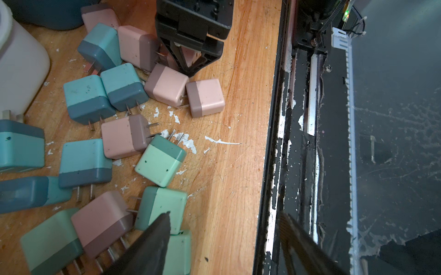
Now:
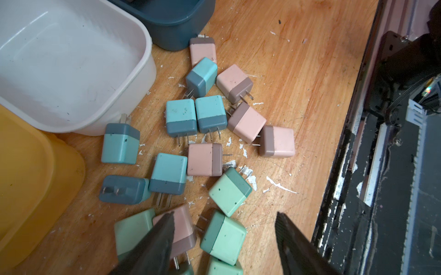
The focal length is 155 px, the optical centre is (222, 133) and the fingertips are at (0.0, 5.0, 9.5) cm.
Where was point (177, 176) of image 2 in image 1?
[91, 162]
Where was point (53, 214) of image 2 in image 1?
out of view
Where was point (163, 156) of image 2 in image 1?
[70, 145]
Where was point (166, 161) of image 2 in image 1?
[74, 150]
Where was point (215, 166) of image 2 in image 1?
[137, 138]
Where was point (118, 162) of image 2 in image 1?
[4, 166]
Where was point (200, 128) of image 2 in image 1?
[113, 104]
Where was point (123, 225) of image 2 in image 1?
[32, 236]
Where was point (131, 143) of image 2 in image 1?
[23, 141]
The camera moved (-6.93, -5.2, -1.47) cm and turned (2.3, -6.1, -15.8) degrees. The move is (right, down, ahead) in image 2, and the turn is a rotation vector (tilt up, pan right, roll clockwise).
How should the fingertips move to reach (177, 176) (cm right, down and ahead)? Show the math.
Same point in image 1: (91, 162)
Lens distortion: small
Corrected for the turn = (91, 162) rotated by (-2.3, 6.1, 15.8) degrees = (113, 134)
Parallax in x = 113 - 177 = -64 px
Pixels from centre = 113 - 222 = -109 px
Depth = (focal length * move right - pixels from centre * move ahead) / parallax = (155 * (-6.93) - (-109) * (-1.47)) / (-64) = (-1074.15 - 160.23) / (-64) = -1234.38 / (-64) = 19.3 cm
Right of the camera ≈ -5.7 cm
Down from the camera ≈ 5.1 cm
Offset = (right, down, depth) - fingertips = (-5.7, 5.1, 19.3) - (0.0, 5.0, 9.5) = (-5.7, 0.1, 9.8) cm
If I closed now, would that point be between the fingertips? no
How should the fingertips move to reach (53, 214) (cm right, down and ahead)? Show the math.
Same point in image 1: out of view, so can't triangulate
Depth ≈ 16.9 cm
Right of the camera ≈ -18.6 cm
Down from the camera ≈ 8.4 cm
Offset = (right, down, depth) - fingertips = (-18.6, 8.4, 16.9) - (0.0, 5.0, 9.5) = (-18.6, 3.4, 7.4) cm
If I closed now, would that point be between the fingertips? no
